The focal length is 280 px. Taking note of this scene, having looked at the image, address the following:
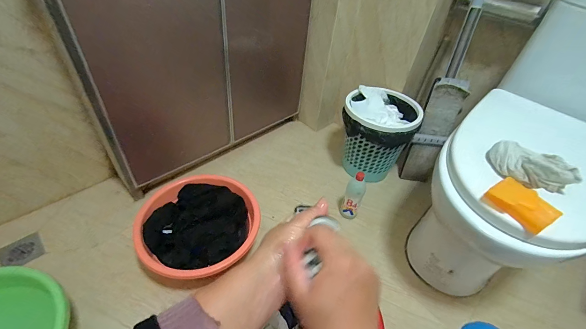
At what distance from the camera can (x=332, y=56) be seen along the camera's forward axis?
1.077 meters

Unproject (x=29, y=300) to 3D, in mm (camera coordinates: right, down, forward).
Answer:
(-664, 343, 715)

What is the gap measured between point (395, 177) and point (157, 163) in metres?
0.906

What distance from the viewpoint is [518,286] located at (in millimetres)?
825

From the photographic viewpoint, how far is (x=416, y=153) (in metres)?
1.076

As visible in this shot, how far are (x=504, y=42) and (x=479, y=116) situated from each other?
36.9 cm

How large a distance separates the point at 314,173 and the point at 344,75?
429mm

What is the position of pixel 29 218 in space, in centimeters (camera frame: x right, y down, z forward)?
(-84.9, 17.3, 91.4)

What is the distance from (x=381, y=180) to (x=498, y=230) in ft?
1.958

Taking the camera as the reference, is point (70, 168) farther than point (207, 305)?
Yes

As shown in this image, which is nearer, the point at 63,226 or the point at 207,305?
the point at 207,305

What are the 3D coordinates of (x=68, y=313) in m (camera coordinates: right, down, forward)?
(-0.487, 0.323, 0.614)

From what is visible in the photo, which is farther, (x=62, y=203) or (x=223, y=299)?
(x=62, y=203)

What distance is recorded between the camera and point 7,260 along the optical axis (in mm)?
850

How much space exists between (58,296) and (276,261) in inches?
23.55

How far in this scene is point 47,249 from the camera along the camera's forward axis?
0.813 meters

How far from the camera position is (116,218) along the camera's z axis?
92.7 cm

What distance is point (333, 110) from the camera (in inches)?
51.96

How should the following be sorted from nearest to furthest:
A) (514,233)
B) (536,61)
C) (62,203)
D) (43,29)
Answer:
(514,233) → (43,29) → (536,61) → (62,203)

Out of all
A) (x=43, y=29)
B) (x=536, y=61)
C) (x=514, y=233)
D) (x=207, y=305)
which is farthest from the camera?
(x=536, y=61)

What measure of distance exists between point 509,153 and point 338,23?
70.0cm

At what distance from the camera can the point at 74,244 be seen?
836 millimetres

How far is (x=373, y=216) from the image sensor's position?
1.017 m
